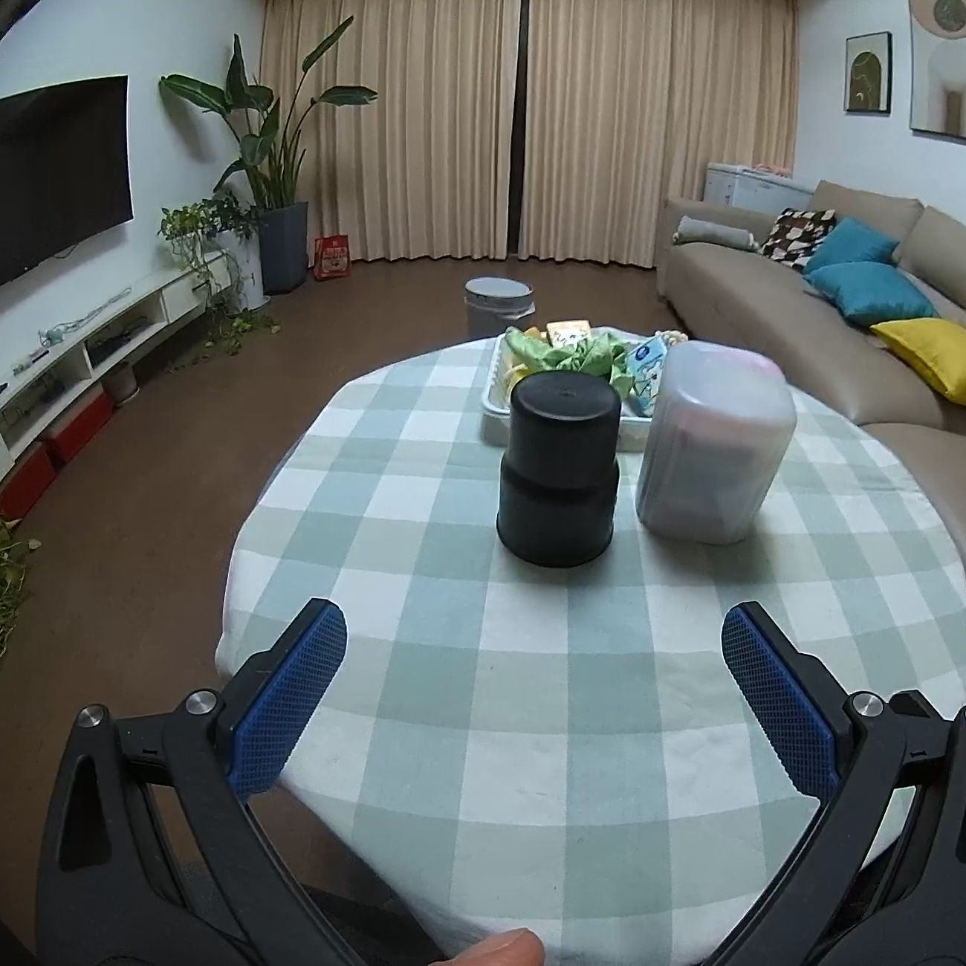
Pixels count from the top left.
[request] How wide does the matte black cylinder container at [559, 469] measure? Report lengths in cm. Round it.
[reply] It measures about 8 cm.
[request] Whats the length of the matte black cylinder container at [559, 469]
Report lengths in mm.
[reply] Roughly 133 mm.
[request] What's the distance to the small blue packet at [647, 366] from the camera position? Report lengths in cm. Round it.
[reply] Looks like 46 cm.
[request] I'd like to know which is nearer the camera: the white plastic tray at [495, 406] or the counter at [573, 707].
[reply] I'd say the counter.
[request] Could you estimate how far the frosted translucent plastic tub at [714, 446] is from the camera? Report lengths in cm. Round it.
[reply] Estimated at 27 cm.
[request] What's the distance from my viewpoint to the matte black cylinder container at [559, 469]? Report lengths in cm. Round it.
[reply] 27 cm from the camera.
